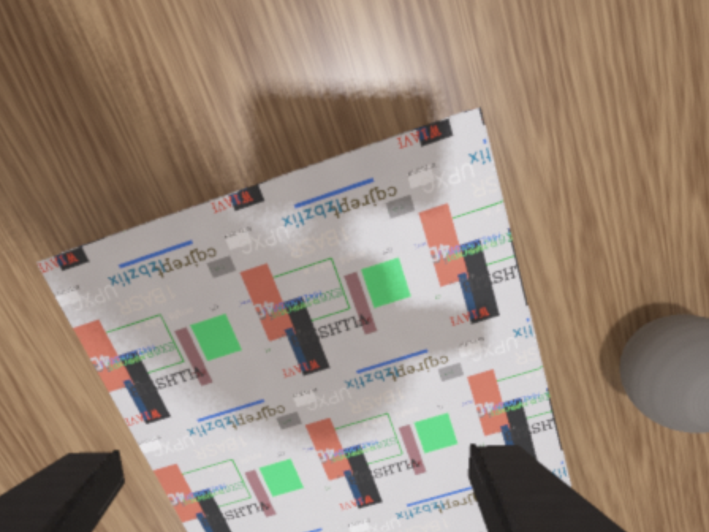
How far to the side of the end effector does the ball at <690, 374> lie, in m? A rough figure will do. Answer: right 0.11
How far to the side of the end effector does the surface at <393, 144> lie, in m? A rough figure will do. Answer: right 0.02
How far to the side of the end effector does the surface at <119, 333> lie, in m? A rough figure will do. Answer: left 0.07
